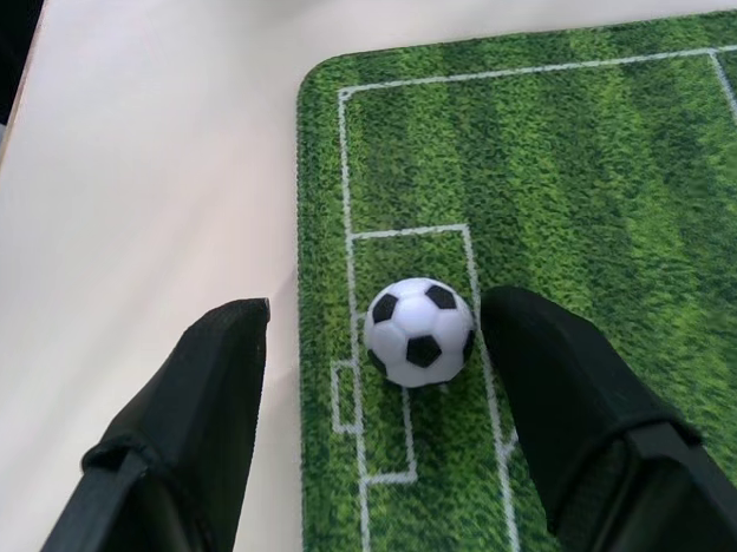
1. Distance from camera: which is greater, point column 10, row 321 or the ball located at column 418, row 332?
point column 10, row 321
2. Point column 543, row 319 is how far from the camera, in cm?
8.4
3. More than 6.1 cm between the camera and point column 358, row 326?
yes
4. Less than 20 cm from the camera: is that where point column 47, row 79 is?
yes
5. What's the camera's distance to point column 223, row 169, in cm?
13.2
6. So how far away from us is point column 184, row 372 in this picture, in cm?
6.9
